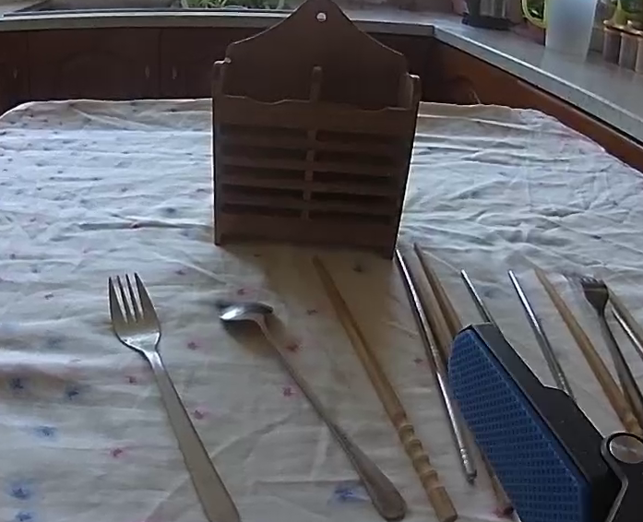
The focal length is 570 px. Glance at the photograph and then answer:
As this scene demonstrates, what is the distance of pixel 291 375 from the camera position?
317mm

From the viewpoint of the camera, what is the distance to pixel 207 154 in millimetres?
592

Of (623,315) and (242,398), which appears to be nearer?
(242,398)

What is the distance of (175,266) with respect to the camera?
397 millimetres

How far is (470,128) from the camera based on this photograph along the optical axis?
73.6 cm

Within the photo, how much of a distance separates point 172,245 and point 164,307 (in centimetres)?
7.9

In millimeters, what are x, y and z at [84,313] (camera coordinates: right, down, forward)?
(-147, 36, 337)

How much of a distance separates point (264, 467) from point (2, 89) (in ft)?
4.594

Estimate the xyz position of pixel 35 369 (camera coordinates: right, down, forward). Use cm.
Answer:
(-15.5, 6.6, 28.6)

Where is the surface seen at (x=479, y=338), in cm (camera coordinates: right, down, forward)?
(3.1, 1.6, 10.8)

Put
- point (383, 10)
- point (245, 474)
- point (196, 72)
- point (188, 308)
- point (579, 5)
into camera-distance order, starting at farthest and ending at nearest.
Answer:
1. point (383, 10)
2. point (196, 72)
3. point (579, 5)
4. point (188, 308)
5. point (245, 474)

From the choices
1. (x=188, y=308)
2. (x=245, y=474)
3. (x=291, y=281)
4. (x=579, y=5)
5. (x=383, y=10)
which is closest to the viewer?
(x=245, y=474)

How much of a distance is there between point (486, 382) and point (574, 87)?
90.2 centimetres

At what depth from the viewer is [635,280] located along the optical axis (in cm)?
43.5

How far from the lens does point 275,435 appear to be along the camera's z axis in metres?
0.277

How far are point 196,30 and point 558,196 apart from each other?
3.452ft

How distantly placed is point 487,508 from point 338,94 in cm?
32.0

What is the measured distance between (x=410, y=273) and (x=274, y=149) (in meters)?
0.137

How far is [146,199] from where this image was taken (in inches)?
19.24

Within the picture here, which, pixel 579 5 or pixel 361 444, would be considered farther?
pixel 579 5

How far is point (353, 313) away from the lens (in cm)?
37.6

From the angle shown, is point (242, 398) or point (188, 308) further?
point (188, 308)

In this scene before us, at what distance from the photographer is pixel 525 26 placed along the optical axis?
5.117 feet
